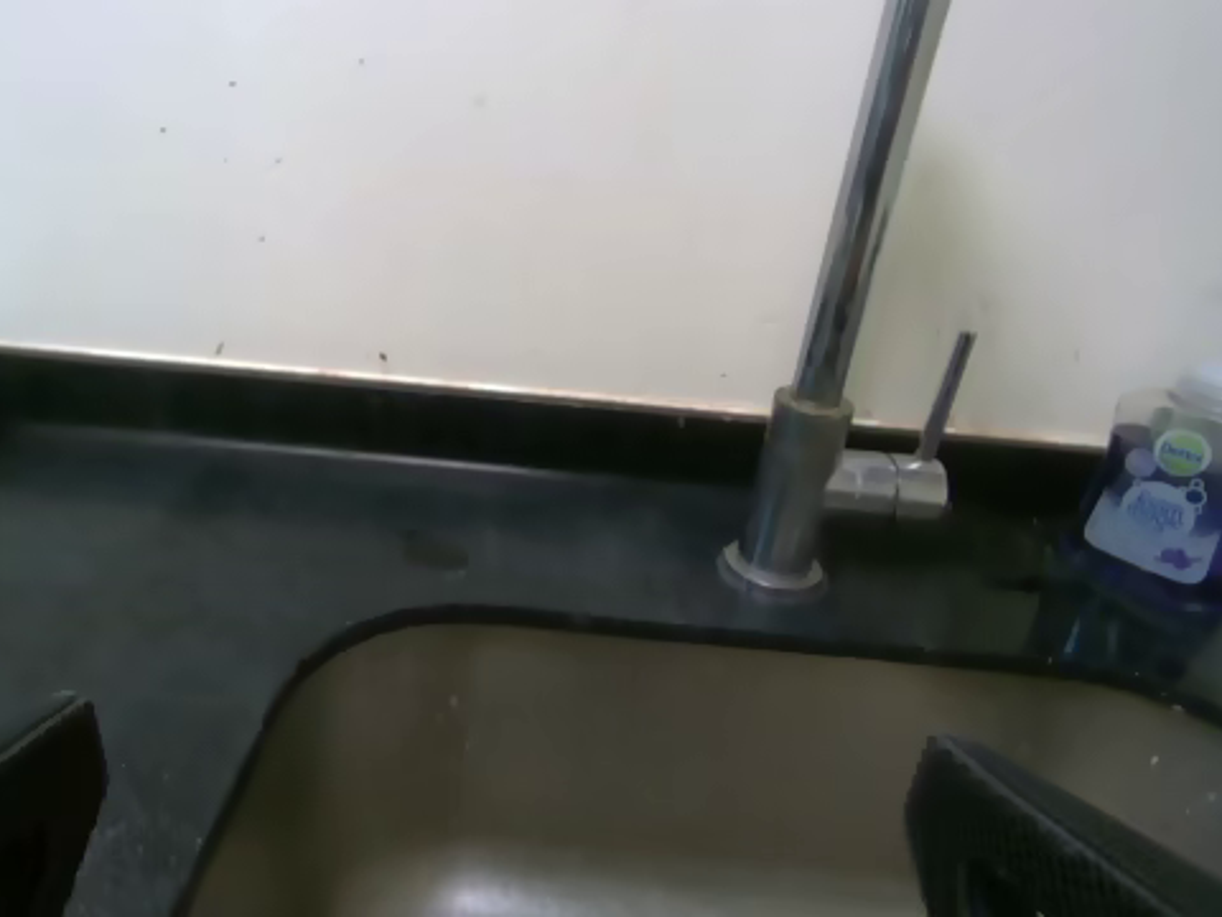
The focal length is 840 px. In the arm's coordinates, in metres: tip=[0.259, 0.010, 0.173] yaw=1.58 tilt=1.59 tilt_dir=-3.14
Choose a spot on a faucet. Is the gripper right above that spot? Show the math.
Faucet: at (828, 383)
Spot straight below the gripper: below the picture
Gap right in the picture ≈ 0.147 m
Gap up in the picture ≈ 0.289 m
Picture right, in the arm's axes = (cos(yaw), sin(yaw)) = (cos(1.58), sin(1.58)) = (-0.009, 1.000)
Picture up, in the arm's axes = (-sin(yaw), cos(yaw)) = (-1.000, -0.009)
Move = gap right × picture right + gap up × picture up = 0.147 × (-0.009, 1.000) + 0.289 × (-1.000, -0.009) = (-0.290, 0.144) m
Target = tip + move = (0.259, 0.010) + (-0.290, 0.144) = (-0.031, 0.154) m
Distance to move = √((-0.290)² + 0.144²) = 0.324 m
Lined up (within 0.02 m)? 0.324 ≥ 0.02, so no
